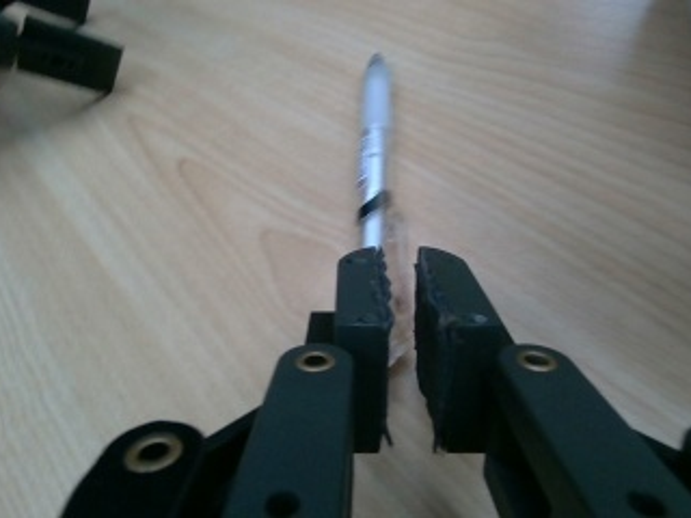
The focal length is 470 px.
depth reading for the silver pen at [374, 152] ... 16.3 centimetres
the silver pen at [374, 152]–the point at [499, 452] distance ... 11.5 centimetres
viewer distance to the point at [456, 238] ... 14.1 centimetres
the point at [499, 452] depth ... 7.0 centimetres
camera depth of the point at [48, 387] ... 13.8 centimetres
viewer distance to the point at [251, 145] ... 18.7 centimetres
